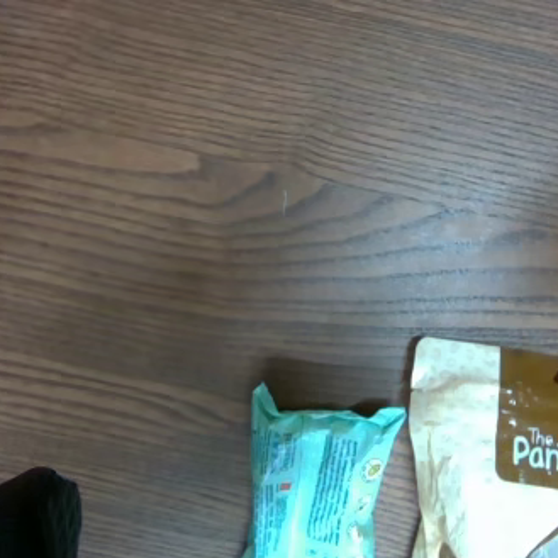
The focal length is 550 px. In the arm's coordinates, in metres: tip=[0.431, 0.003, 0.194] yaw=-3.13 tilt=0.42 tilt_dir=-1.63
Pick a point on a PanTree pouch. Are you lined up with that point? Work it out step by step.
PanTree pouch: at (538, 424)
Where the gripper would land: (319, 355)
Gap right in the image ≈ 0.110 m
Gap up in the image ≈ -0.031 m
Image right, in the arm's axes = (cos(yaw), sin(yaw)) = (cos(-3.13), sin(-3.13)) = (-1.000, -0.012)
Image up, in the arm's axes = (-sin(yaw), cos(yaw)) = (0.012, -1.000)
Move = gap right × image right + gap up × image up = 0.110 × (-1.000, -0.012) + (-0.031) × (0.012, -1.000) = (-0.110, 0.030) m
New position = tip + move = (0.431, 0.003) + (-0.110, 0.030) = (0.321, 0.033) m
Distance to move = √((-0.110)² + 0.030²) = 0.114 m
Lined up (within 0.02 m)? 0.114 ≥ 0.02, so no
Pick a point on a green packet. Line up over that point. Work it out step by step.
Green packet: at (319, 450)
Where the gripper would land: (319, 355)
Gap right in the image ≈ 0.001 m
Gap up in the image ≈ -0.043 m
Image right, in the arm's axes = (cos(yaw), sin(yaw)) = (cos(-3.13), sin(-3.13)) = (-1.000, -0.012)
Image up, in the arm's axes = (-sin(yaw), cos(yaw)) = (0.012, -1.000)
Move = gap right × image right + gap up × image up = 0.001 × (-1.000, -0.012) + (-0.043) × (0.012, -1.000) = (-0.002, 0.043) m
New position = tip + move = (0.431, 0.003) + (-0.002, 0.043) = (0.429, 0.046) m
Distance to move = √((-0.002)² + 0.043²) = 0.043 m
Lined up already (within 0.02 m)? 0.043 ≥ 0.02, so no
